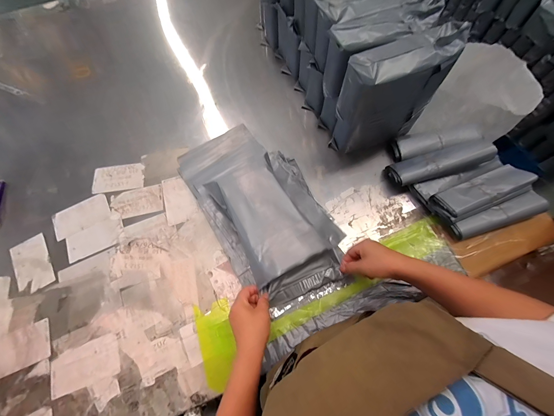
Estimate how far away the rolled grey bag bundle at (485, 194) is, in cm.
53.1
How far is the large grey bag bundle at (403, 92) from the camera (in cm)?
54.6
